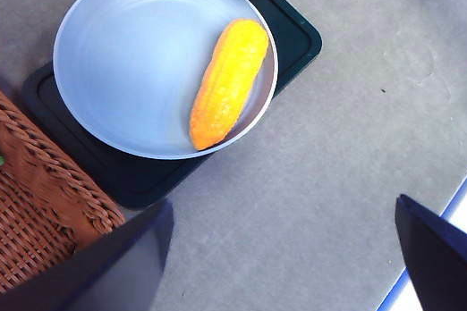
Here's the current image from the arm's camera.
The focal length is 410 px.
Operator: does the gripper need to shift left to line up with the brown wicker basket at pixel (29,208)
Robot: Yes
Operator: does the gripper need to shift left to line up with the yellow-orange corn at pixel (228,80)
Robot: Yes
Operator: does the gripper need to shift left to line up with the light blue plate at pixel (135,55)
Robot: Yes
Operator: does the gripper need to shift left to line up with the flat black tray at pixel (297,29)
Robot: No
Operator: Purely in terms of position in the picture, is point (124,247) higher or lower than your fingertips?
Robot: In the picture, point (124,247) appears lower than the fingertips.
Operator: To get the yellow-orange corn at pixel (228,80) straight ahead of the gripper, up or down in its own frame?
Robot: It's down in the gripper's frame.
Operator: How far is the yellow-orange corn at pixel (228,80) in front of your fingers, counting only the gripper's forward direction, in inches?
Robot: Roughly 9.5 inches ahead of the tips.
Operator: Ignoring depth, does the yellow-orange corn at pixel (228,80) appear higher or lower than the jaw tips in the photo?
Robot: In the photo, the yellow-orange corn at pixel (228,80) appears higher than the jaw tips.
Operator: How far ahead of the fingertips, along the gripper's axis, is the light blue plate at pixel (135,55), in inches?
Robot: 11.4 inches from the fingertips.
